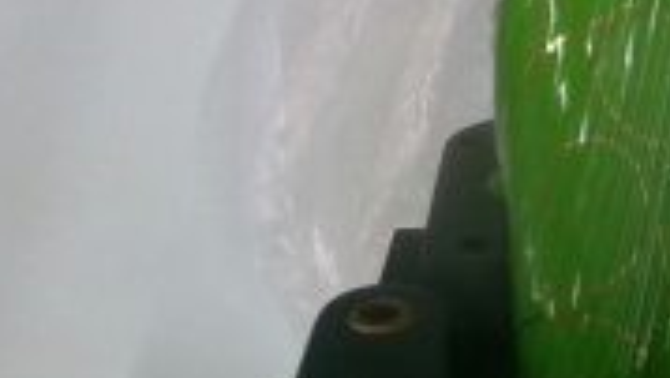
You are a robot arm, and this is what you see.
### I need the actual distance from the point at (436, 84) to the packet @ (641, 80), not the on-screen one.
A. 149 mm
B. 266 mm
B. 266 mm

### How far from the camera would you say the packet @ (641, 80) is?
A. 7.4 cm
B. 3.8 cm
A. 7.4 cm

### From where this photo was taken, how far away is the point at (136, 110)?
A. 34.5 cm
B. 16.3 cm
A. 34.5 cm

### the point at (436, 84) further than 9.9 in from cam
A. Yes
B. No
A. Yes

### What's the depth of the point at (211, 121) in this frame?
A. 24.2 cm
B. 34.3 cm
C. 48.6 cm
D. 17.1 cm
B. 34.3 cm

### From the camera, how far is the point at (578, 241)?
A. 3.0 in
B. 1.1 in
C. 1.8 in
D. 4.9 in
A. 3.0 in

